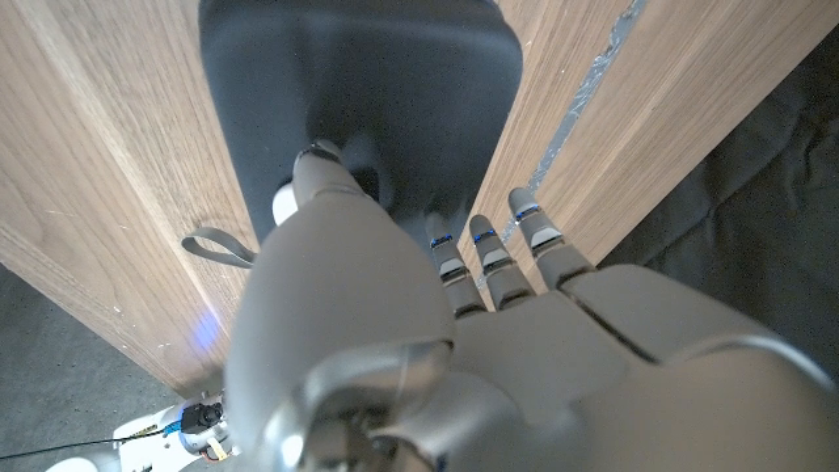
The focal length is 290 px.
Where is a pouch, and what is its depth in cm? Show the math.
Position in the image: (392, 91)
Opposite edges: (219, 121), (505, 121)
Apparent span = 505 - 219 = 286 px
True span ≈ 13.9 cm
Distance = focal length * true span / apparent span = 290 * 13.9 / 286 = 14.1 cm
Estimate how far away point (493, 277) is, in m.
0.109
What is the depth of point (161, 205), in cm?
22.4
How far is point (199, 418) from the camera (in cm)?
38.1
